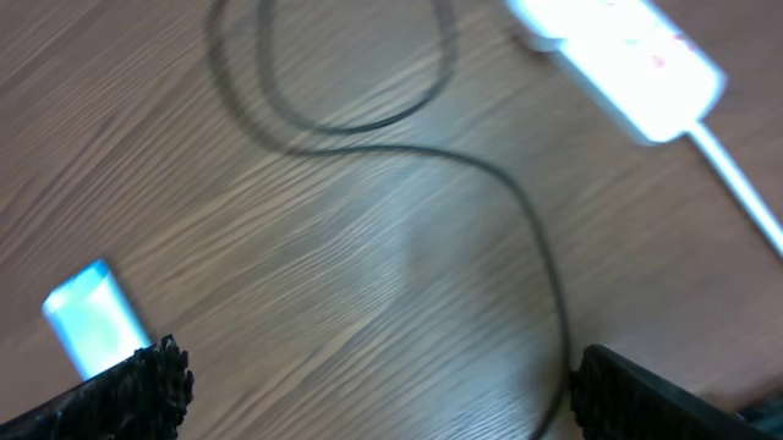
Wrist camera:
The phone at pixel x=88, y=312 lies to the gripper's left.
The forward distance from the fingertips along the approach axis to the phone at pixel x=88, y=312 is 9 inches.
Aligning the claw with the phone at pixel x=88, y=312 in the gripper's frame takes 11 inches left and 6 inches down.
